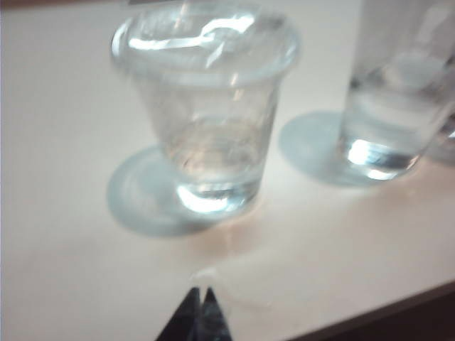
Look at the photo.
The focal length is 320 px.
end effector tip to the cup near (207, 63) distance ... 111 mm
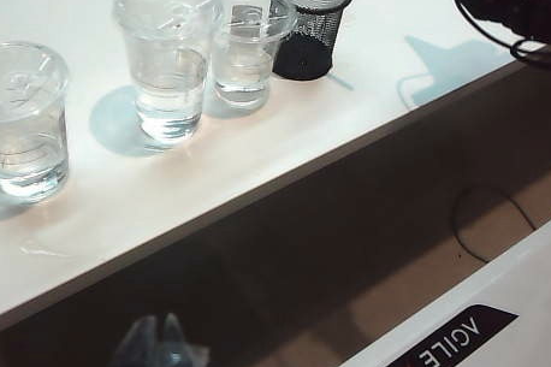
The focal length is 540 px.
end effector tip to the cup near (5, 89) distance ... 373 mm
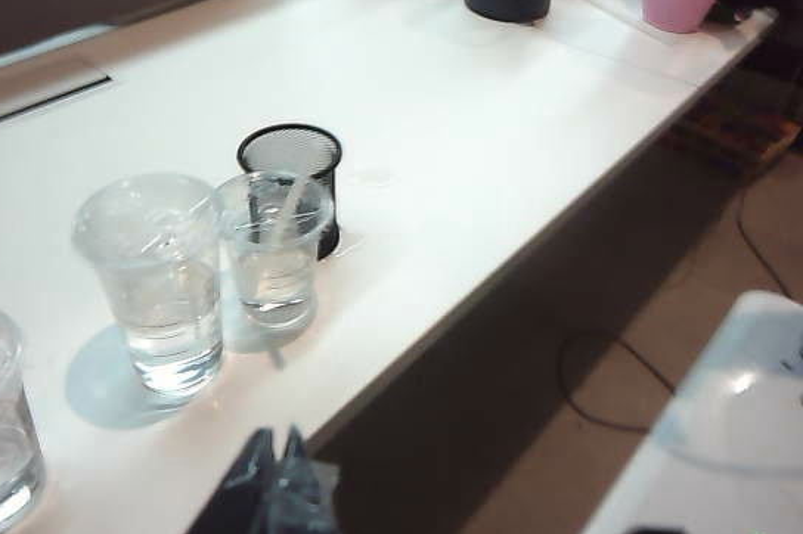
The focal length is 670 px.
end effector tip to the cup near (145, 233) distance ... 352 mm
